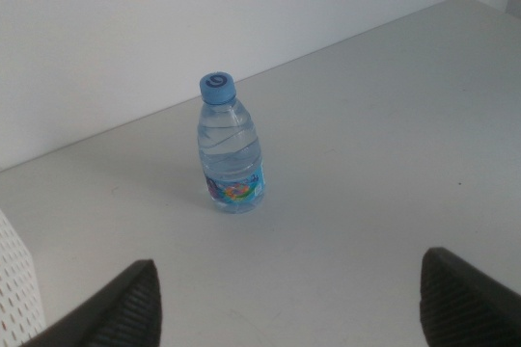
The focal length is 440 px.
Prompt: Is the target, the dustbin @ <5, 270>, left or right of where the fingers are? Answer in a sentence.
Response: The dustbin @ <5, 270> lies to the gripper's left.

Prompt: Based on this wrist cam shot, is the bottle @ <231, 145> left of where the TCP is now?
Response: yes

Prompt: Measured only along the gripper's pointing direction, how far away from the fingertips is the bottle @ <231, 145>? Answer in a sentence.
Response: Along the tool axis, the bottle @ <231, 145> sits beyond the tool tip by 0.294 meters.

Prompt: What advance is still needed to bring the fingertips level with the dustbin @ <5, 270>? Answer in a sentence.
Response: The forward offset of the dustbin @ <5, 270> from the gripper's fingertips along the approach axis is 0.231 meters.

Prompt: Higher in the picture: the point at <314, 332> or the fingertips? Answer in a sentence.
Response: The fingertips are higher in the picture.

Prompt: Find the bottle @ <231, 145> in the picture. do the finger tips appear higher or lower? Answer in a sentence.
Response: The finger tips are lower in the picture.

